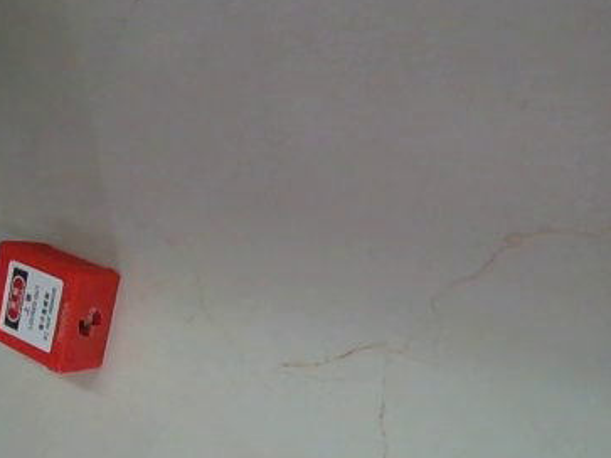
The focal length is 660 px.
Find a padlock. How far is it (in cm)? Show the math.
Pixel: (49, 310)
Edge pixels: (11, 347), (49, 246)
Span in the image = sqrt((49 - 11)^2 + (347 - 246)^2) = 108 px
Real span: about 4.0 cm
Depth = focal length * real span / span in the image = 660 * 4.0 / 108 = 24.4 cm
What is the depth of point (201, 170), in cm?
22.9
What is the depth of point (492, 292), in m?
0.182
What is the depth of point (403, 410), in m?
0.194
